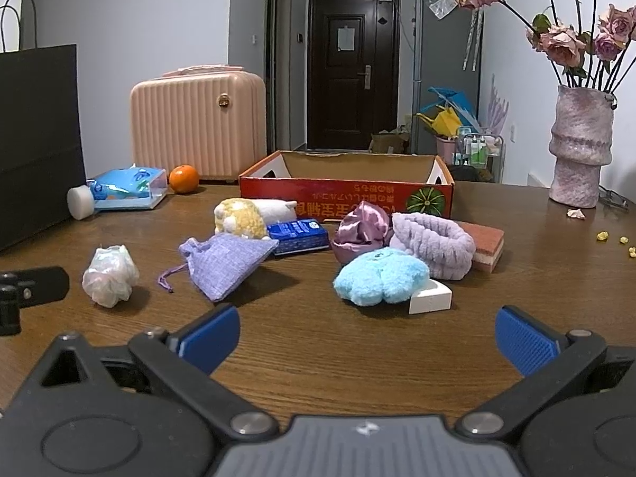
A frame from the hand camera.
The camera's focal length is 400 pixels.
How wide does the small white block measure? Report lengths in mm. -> 43 millimeters.
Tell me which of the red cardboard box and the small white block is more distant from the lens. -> The red cardboard box.
